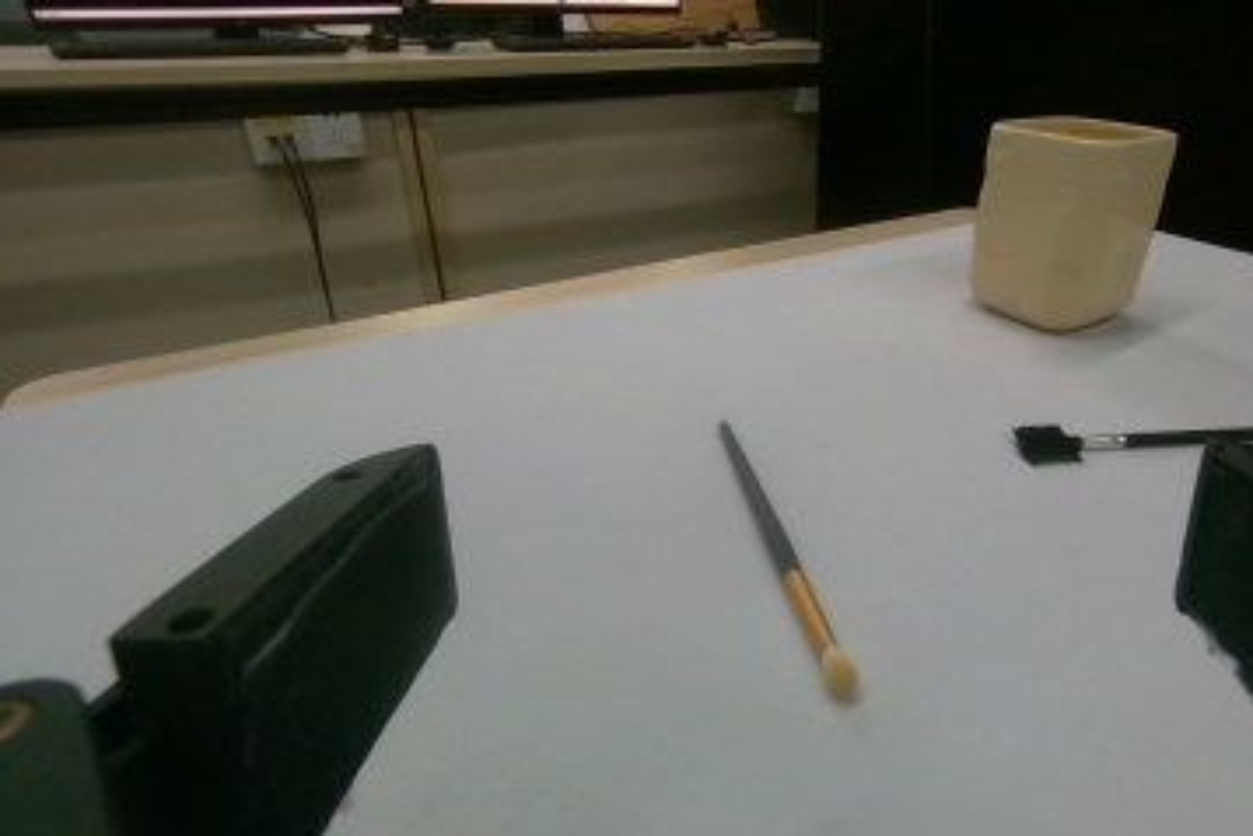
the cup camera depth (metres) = 0.40
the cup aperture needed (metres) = 0.10
